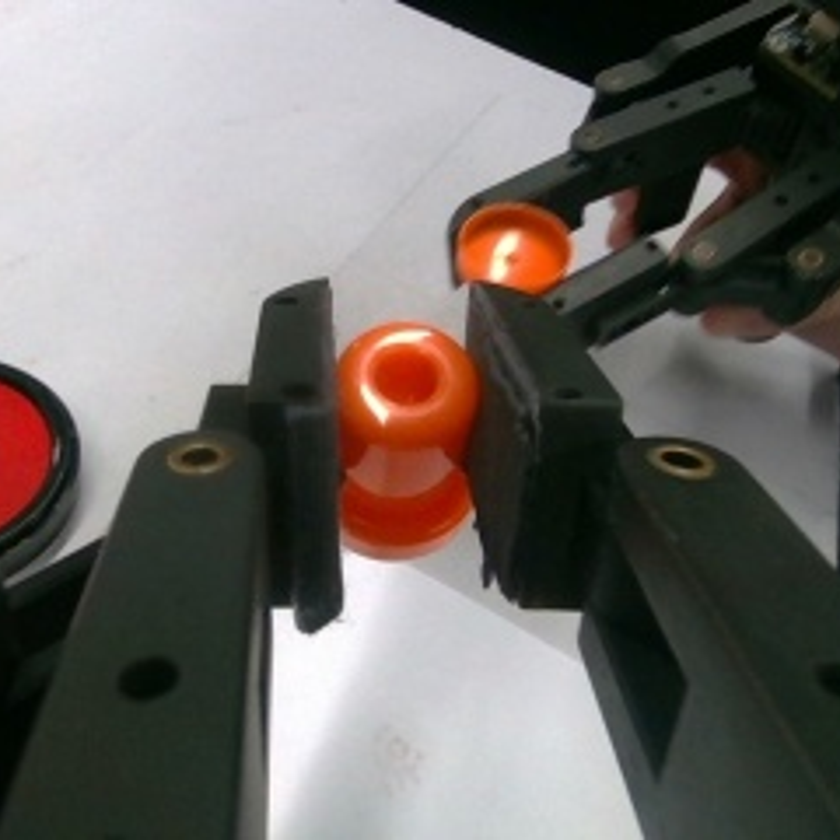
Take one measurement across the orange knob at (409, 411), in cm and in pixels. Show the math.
Real span ≈ 3.2 cm
Opposite edges: (409, 323), (409, 554)
Span in pixels = 554 - 323 = 231 px
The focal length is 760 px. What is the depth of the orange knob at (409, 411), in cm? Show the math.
Distance from the camera = focal length * real span / span in pixels = 760 * 3.2 / 231 = 10.5 cm
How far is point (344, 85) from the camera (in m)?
0.38
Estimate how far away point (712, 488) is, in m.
0.07
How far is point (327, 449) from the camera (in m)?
0.08
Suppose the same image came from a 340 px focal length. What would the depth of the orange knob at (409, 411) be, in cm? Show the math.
Distance from the camera = focal length * real span / span in pixels = 340 * 3.2 / 231 = 4.7 cm
